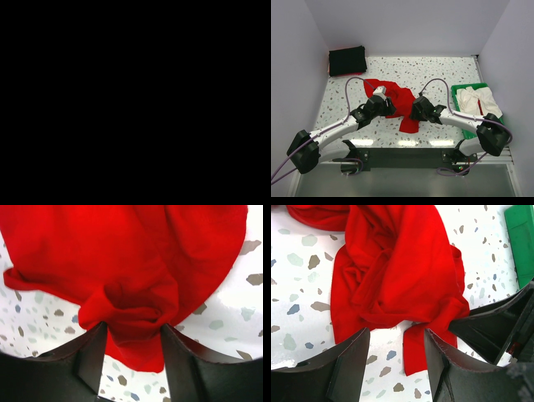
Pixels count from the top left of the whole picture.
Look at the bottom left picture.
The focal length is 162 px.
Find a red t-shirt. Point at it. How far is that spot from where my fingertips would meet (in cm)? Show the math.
Where the fingertips would meet: pixel (133, 325), depth ≈ 14.9 cm
Red t-shirt: pixel (123, 266), depth ≈ 12.1 cm
Forward = object depth − fingertip depth = 12.1 − 14.9 = -2.8 cm
Right of the fingertips ≈ -0.7 cm
Down from the fingertips ≈ -4.7 cm
Distance = √(forward² + right² + down²) = √((-2.8)² + (-0.7)² + (-4.7)²) = 5.5 cm
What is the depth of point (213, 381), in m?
0.053
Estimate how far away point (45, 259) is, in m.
0.136
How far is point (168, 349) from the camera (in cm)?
11.8
